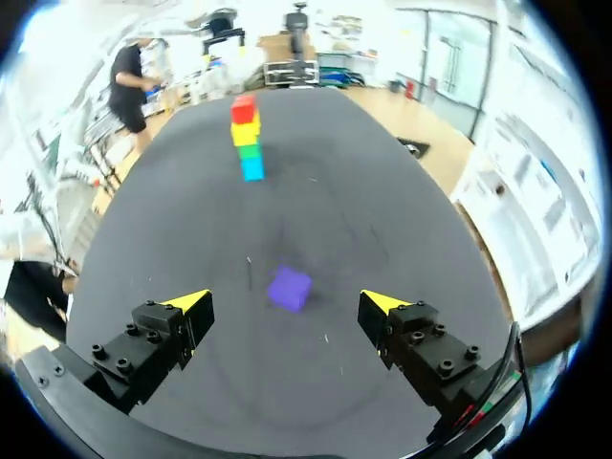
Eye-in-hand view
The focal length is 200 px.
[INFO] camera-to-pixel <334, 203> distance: 11.0 inches
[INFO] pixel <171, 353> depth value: 2.1 inches
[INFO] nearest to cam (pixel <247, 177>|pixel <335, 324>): Pixel <335, 324>
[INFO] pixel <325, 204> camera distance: 10.9 inches
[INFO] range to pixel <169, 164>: 15.0 inches
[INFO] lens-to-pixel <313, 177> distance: 12.4 inches
